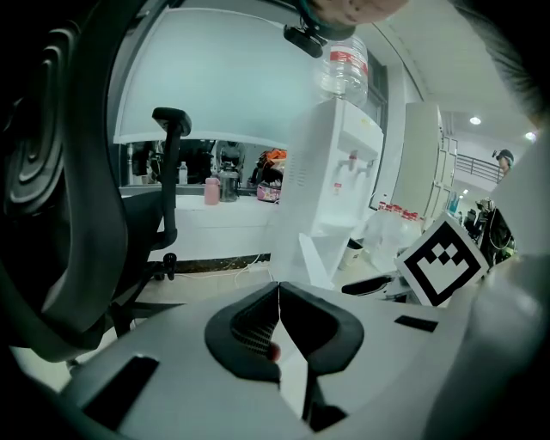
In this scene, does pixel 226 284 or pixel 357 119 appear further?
pixel 226 284

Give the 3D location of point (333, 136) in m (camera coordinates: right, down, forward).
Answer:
(0.153, -0.224, 0.301)

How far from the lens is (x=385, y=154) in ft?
4.057

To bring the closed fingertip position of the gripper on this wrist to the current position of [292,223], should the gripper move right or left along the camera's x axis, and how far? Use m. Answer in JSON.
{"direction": "right", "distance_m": 0.055}

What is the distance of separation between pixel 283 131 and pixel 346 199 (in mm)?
757

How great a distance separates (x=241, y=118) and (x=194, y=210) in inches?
26.85

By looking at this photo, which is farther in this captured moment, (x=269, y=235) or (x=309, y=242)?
(x=269, y=235)

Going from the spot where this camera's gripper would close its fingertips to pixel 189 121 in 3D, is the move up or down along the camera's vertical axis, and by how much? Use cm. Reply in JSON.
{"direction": "up", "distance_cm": 28.8}

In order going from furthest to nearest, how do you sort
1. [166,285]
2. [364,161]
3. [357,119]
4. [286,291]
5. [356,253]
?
[356,253] > [166,285] > [364,161] > [357,119] > [286,291]

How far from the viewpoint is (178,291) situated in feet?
1.638

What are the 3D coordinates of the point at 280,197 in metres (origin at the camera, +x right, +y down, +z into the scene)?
(0.019, -0.103, 0.606)

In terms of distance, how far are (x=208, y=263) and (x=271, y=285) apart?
693mm

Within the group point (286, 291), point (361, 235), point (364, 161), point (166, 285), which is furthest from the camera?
point (361, 235)

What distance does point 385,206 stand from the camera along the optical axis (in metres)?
1.036

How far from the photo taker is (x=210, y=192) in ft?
1.995

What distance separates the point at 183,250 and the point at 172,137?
539 mm

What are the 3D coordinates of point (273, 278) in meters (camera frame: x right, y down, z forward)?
(-0.016, 0.335, 0.687)

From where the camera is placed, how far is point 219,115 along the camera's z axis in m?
0.672

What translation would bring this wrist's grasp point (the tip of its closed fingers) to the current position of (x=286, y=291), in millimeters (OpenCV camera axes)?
(0, 4, -15)

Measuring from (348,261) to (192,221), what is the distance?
96.5 cm

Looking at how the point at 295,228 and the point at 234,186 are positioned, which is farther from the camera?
the point at 234,186

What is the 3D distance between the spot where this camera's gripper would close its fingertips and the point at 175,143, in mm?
371

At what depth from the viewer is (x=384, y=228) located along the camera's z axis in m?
0.909

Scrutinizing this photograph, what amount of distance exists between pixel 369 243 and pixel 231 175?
1.303 meters

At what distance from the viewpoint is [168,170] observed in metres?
0.248

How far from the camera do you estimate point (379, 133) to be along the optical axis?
363 millimetres

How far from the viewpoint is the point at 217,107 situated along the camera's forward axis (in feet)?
2.116
